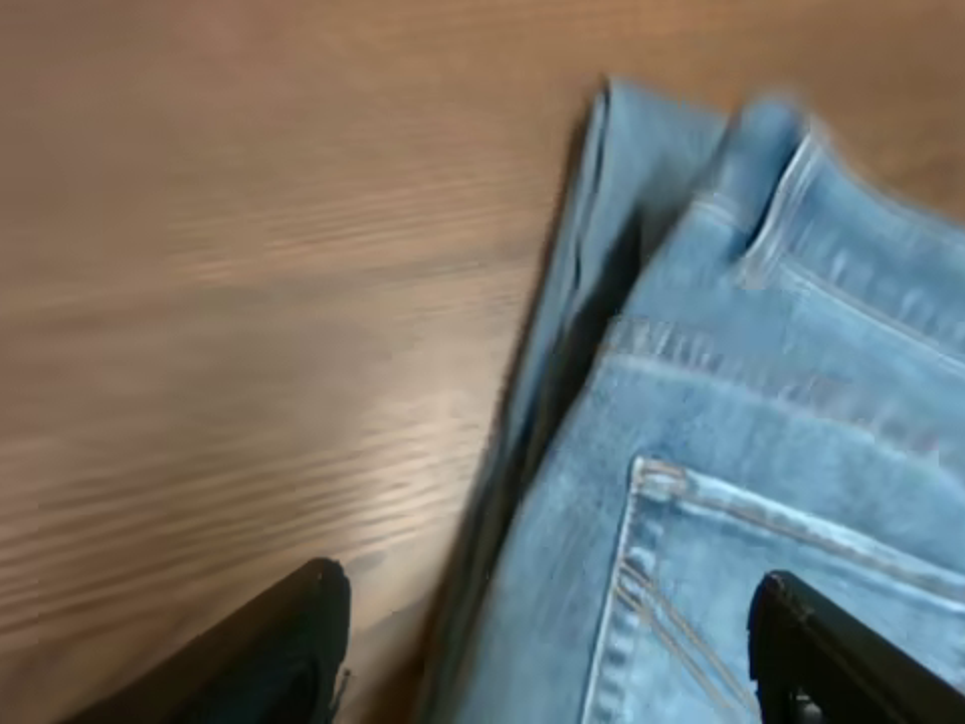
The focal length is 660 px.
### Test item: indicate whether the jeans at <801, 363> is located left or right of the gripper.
right

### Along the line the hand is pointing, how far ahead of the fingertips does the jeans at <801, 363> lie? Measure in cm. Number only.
13.8

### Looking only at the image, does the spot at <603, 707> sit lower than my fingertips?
yes

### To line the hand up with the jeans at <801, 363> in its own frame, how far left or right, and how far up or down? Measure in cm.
right: 8.8 and down: 3.0

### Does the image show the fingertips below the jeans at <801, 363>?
yes

